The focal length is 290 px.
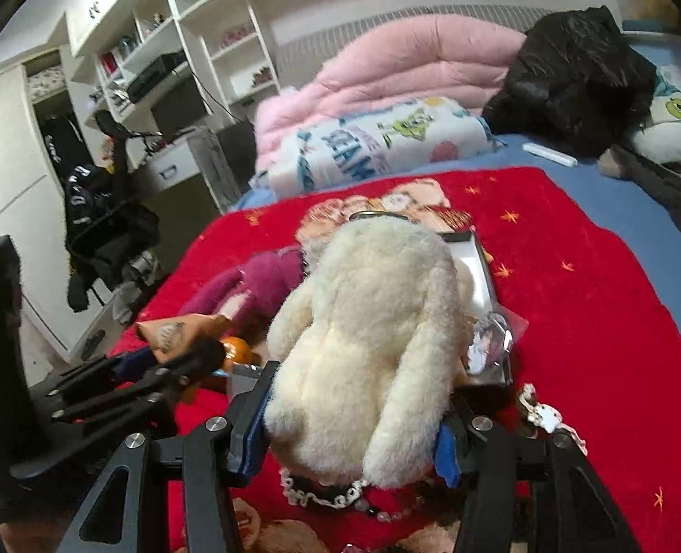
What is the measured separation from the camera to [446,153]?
645 mm

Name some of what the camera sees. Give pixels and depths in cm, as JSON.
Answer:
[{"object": "cream plush toy", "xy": [372, 341], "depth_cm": 8.7}]

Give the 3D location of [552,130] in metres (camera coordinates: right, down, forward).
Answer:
(0.549, -0.396, 0.537)

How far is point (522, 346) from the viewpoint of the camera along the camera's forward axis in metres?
0.219

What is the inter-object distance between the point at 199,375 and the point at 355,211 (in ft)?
1.461

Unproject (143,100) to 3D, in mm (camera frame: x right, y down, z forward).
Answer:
(-1201, -1091, 1208)

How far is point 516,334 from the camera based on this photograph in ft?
0.586

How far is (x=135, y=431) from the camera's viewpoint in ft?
0.258

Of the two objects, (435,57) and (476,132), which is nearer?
(476,132)

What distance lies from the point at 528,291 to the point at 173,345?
32.3 cm

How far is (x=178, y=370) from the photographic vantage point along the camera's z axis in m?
0.127

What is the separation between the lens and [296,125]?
1.031 metres

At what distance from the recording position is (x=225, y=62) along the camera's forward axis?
3.908ft

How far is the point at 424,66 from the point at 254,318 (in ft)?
3.322

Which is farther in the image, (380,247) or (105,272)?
(105,272)

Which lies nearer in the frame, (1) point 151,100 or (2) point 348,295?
(2) point 348,295

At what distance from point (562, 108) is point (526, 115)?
13.9 cm

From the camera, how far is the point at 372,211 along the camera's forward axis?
504 millimetres
